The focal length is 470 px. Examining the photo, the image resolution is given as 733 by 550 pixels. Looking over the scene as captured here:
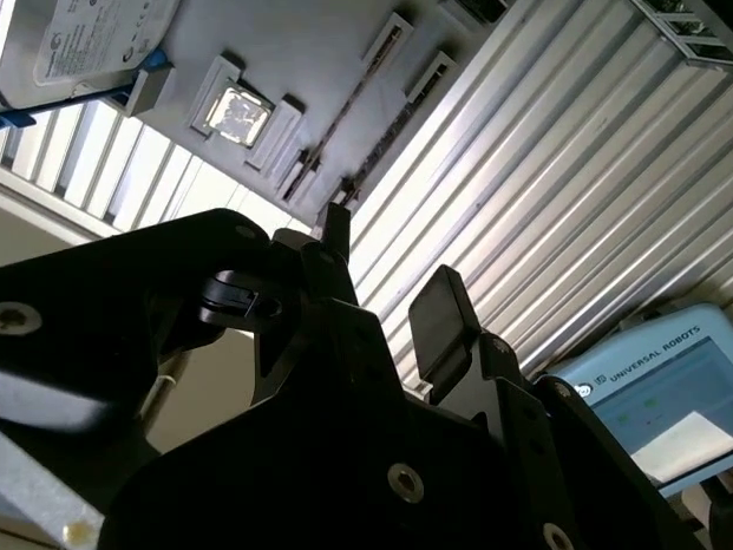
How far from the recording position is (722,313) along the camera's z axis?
373 millimetres

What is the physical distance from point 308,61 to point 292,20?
26mm

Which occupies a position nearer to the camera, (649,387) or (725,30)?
(725,30)

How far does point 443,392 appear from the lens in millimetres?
122

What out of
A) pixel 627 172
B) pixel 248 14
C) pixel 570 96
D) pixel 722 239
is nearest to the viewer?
pixel 248 14

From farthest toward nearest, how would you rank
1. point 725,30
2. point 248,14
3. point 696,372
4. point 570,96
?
point 696,372 > point 570,96 > point 248,14 > point 725,30

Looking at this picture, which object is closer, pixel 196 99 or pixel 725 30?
pixel 725 30

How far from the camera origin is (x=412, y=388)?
0.460m

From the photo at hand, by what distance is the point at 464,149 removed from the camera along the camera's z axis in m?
0.341

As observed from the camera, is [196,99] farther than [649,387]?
No

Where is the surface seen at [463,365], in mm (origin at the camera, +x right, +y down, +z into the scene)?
(25, 23, 119)

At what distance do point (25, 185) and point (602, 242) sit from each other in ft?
1.512

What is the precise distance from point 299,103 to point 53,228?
0.760ft

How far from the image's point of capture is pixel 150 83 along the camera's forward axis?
0.293 m

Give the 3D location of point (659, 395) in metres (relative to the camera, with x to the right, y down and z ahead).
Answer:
(0.261, 0.108, 0.413)

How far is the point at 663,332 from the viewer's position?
1.232 feet

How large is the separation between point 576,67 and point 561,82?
1.2cm

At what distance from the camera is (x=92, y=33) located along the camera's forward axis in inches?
8.78

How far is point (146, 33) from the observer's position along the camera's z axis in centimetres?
27.3

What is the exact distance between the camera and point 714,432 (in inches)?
17.32

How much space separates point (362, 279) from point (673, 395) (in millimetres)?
297

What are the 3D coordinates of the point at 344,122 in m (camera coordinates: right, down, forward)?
(-0.016, -0.107, 0.328)

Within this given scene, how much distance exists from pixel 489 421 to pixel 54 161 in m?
0.387
